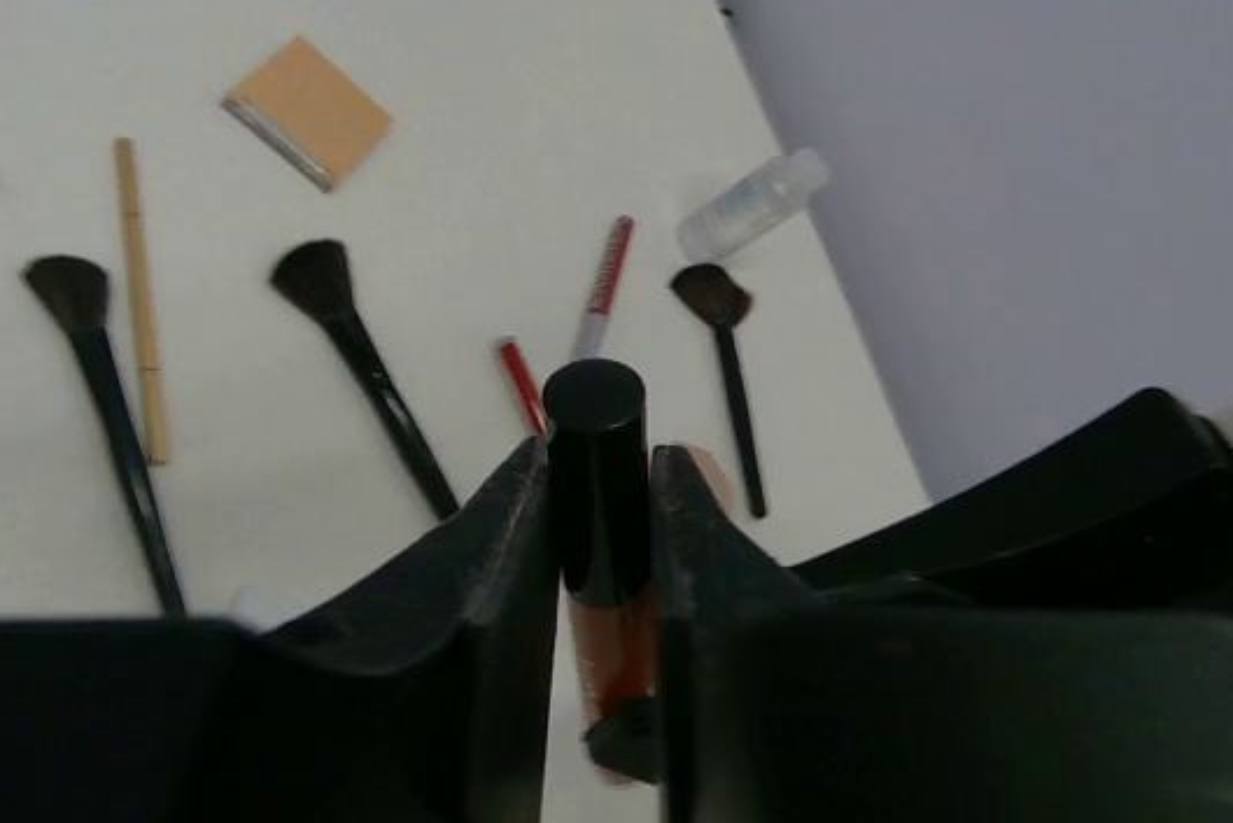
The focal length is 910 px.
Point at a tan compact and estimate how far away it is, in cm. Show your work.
Pixel: (308, 113)
Endpoints: (258, 67), (362, 160)
Size in pixels = √((362 - 258)² + (160 - 67)²) = 140 px
Actual size ≈ 6.8 cm
Depth = focal length · actual size / size in pixels = 910 · 6.8 / 140 = 44.2 cm
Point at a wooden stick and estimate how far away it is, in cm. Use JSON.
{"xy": [141, 297], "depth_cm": 38.4}
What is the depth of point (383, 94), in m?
0.528
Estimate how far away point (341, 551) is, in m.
0.401
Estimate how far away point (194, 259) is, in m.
0.410
